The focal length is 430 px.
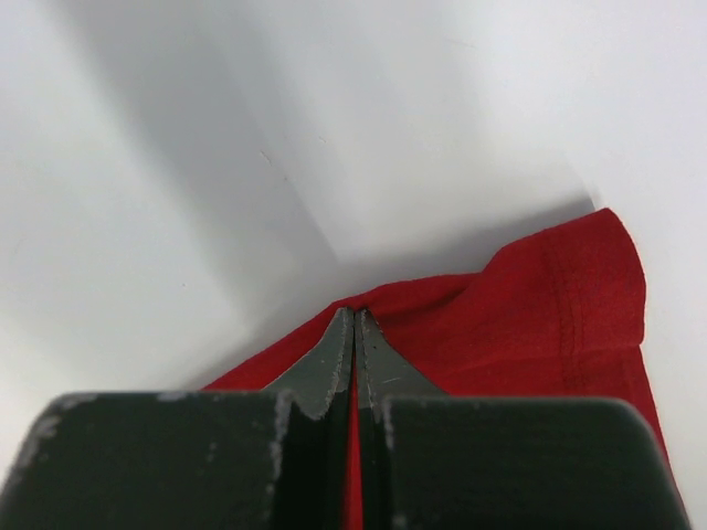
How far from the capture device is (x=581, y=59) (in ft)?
0.444

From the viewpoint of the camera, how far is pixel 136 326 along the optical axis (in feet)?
0.536

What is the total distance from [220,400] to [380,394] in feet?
0.153

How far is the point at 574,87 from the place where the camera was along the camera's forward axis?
0.138 m

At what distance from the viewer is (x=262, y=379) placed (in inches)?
6.51

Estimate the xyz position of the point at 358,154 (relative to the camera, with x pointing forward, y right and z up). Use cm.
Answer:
(14.4, 0.0, 3.8)

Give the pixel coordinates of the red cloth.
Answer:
(530,320)

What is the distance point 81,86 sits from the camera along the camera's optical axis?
0.137 metres

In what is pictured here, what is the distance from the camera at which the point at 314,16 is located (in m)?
0.131

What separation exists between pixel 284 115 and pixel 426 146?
0.157 feet

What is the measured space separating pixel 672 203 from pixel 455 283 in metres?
0.082

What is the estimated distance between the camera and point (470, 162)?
14.5cm

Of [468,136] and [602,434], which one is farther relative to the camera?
[468,136]

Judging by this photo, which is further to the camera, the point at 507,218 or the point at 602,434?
the point at 507,218

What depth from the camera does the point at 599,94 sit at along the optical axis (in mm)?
139

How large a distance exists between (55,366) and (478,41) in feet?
0.639

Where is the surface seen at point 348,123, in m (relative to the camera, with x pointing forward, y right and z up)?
(0.141, -0.003, 0.047)
